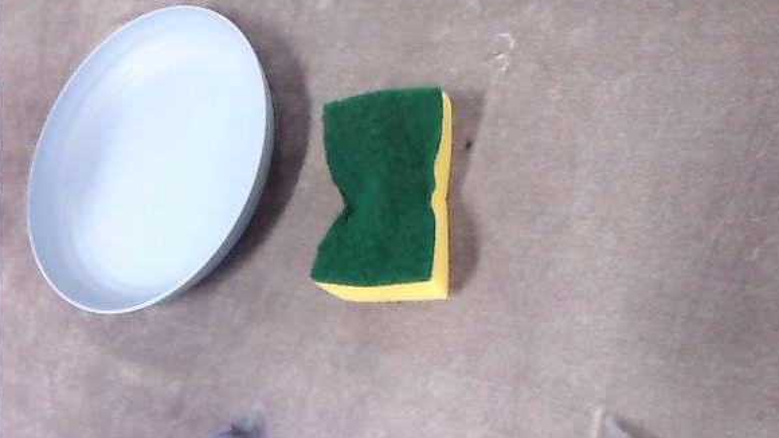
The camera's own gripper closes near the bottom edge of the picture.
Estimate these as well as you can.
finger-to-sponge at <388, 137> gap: 0.196 meters
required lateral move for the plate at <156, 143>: Left
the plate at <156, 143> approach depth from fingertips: 0.297 meters
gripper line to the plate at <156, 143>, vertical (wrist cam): 0.030 meters up
